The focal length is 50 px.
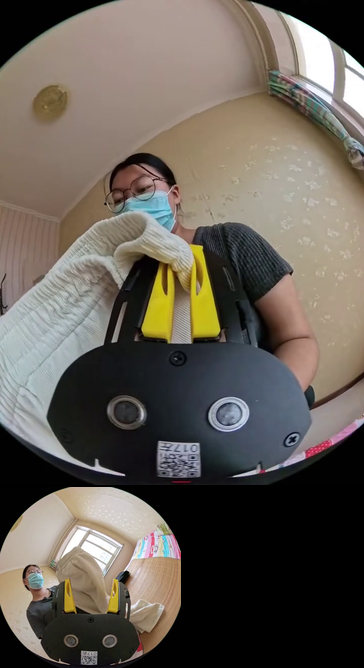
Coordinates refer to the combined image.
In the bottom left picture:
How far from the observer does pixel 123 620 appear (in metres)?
0.041

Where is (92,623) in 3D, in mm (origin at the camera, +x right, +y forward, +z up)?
(2, 41, -42)

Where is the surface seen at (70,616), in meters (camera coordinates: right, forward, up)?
(-0.022, 0.046, -0.039)

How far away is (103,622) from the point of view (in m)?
0.042

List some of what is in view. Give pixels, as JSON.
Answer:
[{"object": "patterned blanket", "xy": [156, 547]}, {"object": "white pants", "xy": [85, 585]}, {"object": "woven mat", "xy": [160, 581]}]

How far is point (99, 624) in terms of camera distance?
4.1cm

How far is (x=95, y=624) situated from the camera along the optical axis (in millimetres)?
40

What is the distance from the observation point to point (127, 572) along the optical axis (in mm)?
641

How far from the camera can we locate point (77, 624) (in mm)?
40

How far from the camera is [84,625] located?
0.132ft

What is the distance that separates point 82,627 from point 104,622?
23mm

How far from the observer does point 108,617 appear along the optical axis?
4.5 centimetres
